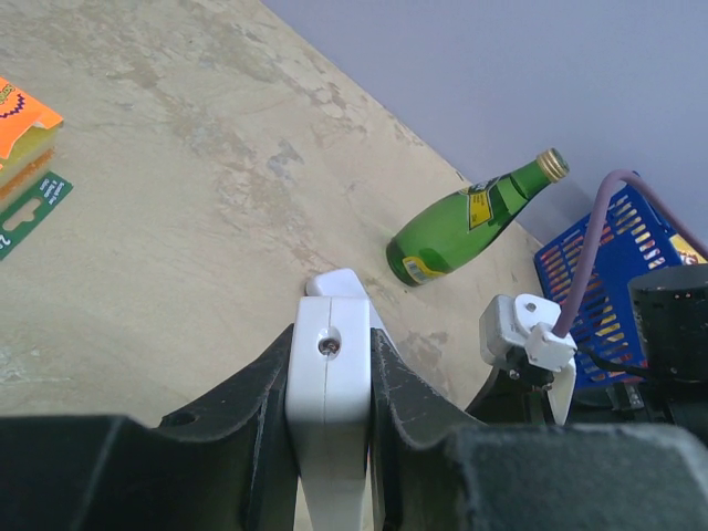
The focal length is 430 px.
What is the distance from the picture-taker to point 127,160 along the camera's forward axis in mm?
294

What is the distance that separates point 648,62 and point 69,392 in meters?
0.748

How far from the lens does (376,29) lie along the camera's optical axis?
1.875ft

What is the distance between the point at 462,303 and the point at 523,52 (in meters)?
0.360

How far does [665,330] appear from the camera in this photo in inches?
9.61

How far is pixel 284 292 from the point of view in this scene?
334 millimetres

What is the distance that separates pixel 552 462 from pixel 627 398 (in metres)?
0.290

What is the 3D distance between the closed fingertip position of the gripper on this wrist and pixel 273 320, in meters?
0.175

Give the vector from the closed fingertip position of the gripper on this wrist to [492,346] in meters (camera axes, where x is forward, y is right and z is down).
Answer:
(0.092, 0.082, 0.019)

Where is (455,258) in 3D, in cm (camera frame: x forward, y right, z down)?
(41.7, 9.1, -1.0)

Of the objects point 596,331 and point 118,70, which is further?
point 596,331

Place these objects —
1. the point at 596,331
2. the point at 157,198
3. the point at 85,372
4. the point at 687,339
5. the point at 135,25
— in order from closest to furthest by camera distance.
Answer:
the point at 85,372
the point at 687,339
the point at 157,198
the point at 135,25
the point at 596,331

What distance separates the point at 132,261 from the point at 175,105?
0.159 m

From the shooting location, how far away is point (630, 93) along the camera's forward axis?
626 mm

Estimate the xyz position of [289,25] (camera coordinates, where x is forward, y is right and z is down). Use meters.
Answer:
(0.570, -0.096, -0.324)

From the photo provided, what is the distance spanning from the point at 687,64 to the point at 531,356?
1.999 feet

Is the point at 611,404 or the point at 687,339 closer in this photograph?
the point at 687,339

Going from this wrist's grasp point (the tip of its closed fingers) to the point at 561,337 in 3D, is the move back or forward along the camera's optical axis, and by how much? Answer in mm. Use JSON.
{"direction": "forward", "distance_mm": 84}

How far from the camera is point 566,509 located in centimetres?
2.9

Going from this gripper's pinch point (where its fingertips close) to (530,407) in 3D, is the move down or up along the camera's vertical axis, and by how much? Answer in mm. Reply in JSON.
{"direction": "down", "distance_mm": 62}

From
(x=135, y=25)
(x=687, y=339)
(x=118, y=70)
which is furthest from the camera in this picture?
(x=135, y=25)

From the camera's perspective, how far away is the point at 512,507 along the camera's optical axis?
29 mm

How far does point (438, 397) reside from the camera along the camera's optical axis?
0.089 metres

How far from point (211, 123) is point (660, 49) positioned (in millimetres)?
599

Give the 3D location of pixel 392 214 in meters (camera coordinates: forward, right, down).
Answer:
(0.509, 0.037, -0.065)

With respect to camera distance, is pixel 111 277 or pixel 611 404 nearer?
pixel 111 277

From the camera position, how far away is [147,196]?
29.2 centimetres
